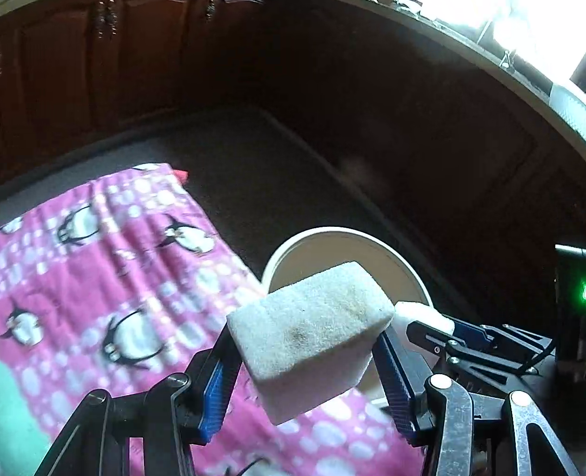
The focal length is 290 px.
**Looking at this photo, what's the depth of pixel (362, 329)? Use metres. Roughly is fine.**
0.09 m

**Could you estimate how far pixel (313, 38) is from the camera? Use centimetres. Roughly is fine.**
102 cm

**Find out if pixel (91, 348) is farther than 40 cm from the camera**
no

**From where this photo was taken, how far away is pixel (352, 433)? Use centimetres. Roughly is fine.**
16 cm

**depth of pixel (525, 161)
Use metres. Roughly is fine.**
0.63 m

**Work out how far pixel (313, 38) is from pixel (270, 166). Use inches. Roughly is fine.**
24 in

